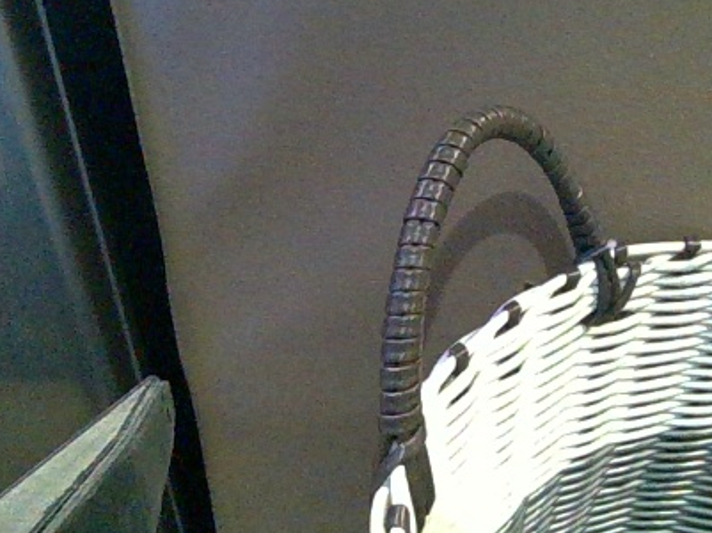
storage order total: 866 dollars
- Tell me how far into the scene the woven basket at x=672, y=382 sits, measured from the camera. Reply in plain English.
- 0.341 m or so.
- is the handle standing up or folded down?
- standing up
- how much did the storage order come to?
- 866 dollars
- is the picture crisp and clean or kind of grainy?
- kind of grainy
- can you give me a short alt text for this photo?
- white woven basket with a dark handle by a plain wall
